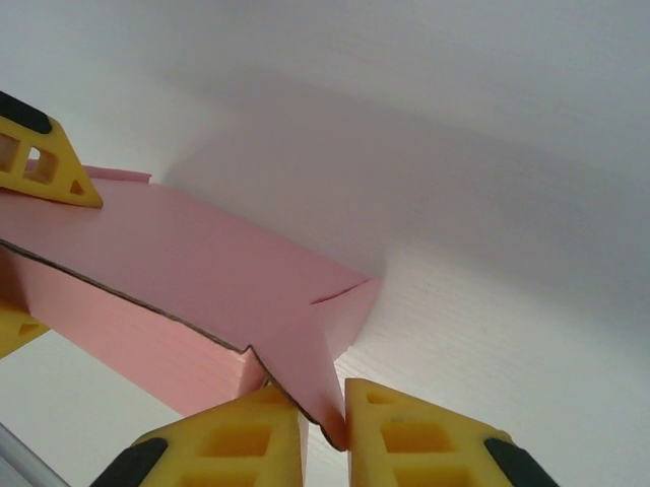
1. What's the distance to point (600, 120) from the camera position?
Roughly 0.169 m.
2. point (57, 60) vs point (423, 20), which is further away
Point (57, 60).
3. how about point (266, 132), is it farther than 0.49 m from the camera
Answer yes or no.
No.
